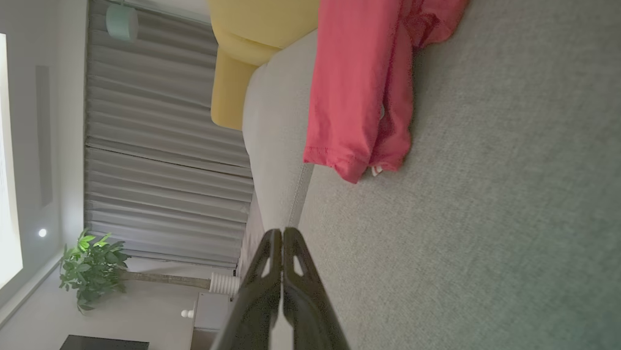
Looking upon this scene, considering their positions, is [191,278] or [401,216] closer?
[401,216]

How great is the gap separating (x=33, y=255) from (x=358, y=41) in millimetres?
4132

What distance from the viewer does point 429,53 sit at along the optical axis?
21.0 centimetres

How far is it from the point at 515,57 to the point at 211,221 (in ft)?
12.958

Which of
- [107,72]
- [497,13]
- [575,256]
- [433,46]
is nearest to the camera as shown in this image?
[575,256]

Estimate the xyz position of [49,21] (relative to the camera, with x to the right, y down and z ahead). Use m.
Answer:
(-2.457, -1.467, 2.719)

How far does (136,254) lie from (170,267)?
474 mm

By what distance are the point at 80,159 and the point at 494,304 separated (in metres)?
4.094

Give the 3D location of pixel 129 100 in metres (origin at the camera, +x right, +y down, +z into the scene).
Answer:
(-1.980, -0.825, 3.227)

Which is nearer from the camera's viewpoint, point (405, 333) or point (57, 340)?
point (405, 333)

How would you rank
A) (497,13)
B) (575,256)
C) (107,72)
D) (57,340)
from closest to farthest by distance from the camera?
(575,256) < (497,13) < (57,340) < (107,72)

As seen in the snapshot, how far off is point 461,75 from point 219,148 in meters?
3.608

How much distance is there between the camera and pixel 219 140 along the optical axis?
3562 mm

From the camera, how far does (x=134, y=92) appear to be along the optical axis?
3.223 metres

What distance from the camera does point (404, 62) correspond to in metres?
0.198

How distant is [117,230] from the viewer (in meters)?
3.552

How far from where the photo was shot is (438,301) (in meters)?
0.154

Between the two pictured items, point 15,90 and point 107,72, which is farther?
point 107,72

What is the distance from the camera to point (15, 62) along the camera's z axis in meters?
2.354

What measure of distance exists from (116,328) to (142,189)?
5.281 ft

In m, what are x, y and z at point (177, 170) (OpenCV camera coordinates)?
(-1.607, -0.065, 3.535)

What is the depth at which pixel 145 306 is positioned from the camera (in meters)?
2.943

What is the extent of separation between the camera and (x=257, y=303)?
0.068 metres
